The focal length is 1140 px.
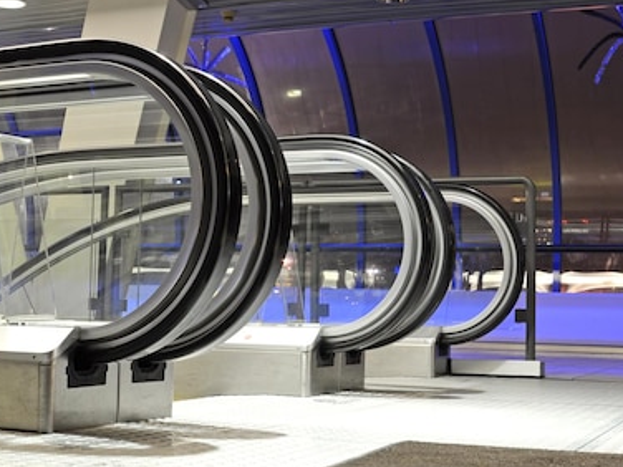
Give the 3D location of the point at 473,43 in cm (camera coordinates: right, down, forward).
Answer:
(268, -316, 1905)

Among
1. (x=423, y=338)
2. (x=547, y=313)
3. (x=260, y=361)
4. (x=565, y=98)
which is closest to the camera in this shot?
(x=260, y=361)

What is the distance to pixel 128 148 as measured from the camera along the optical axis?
4964mm

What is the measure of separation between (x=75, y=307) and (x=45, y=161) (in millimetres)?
657

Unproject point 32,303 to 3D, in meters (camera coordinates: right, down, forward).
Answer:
(-1.22, 0.31, 4.92)

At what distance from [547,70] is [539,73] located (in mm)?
882

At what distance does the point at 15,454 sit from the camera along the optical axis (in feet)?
12.3

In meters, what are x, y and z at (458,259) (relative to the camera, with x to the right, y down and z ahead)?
(1.18, 0.21, 9.22)

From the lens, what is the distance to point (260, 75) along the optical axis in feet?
67.5

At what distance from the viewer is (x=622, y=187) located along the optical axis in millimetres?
19325

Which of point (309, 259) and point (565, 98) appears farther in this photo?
point (565, 98)

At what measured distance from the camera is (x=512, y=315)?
366 inches

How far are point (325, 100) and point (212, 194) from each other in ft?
51.9

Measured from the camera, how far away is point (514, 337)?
32.5ft

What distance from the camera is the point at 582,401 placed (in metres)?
6.49

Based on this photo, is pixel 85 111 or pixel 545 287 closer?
pixel 85 111

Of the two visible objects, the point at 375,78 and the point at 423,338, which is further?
the point at 375,78

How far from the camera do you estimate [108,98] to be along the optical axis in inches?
187

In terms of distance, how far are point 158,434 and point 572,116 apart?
51.9ft

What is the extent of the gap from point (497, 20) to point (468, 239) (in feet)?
33.4

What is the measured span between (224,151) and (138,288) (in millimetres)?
867

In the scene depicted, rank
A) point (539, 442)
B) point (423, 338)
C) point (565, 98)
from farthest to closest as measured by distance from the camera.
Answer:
point (565, 98) → point (423, 338) → point (539, 442)

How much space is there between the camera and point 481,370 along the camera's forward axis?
28.9ft
